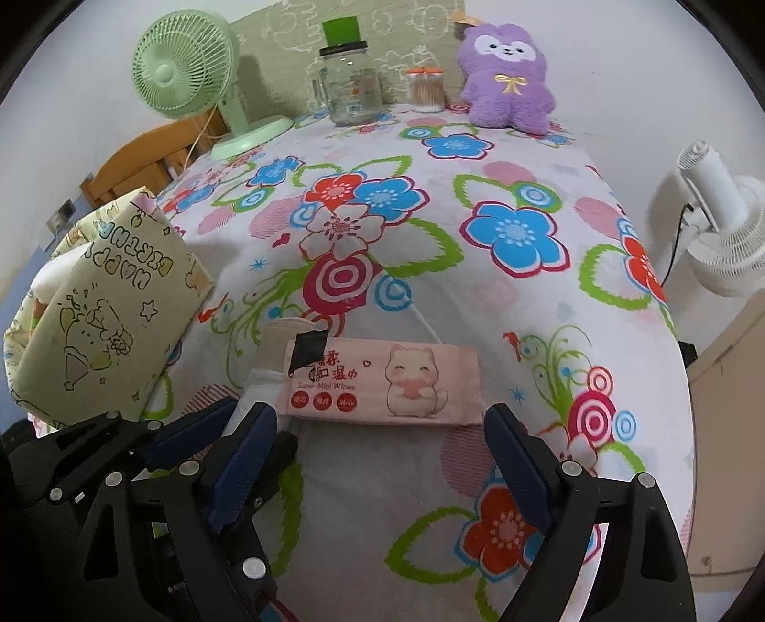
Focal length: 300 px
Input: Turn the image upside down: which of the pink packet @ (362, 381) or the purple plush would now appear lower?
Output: the purple plush
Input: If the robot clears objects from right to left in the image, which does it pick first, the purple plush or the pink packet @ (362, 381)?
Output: the purple plush
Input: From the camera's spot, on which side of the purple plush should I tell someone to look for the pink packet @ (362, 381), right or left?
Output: left
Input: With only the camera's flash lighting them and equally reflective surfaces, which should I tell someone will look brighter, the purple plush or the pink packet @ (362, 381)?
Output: the pink packet
